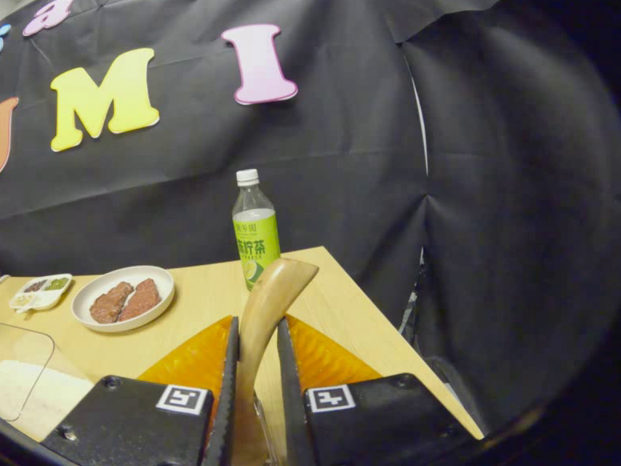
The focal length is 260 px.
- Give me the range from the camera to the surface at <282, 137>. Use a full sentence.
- Along the camera's viewing axis, the surface at <282, 137> is 62.2 cm out.
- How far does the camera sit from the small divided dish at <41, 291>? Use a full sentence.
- Measured from the camera, the small divided dish at <41, 291> is 30.5 cm away.
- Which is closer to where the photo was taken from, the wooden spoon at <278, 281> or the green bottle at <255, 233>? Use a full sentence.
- Out of the wooden spoon at <278, 281> and the green bottle at <255, 233>, closest to the camera is the wooden spoon.
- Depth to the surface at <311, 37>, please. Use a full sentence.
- From the lens, the surface at <311, 37> is about 53.7 cm away.
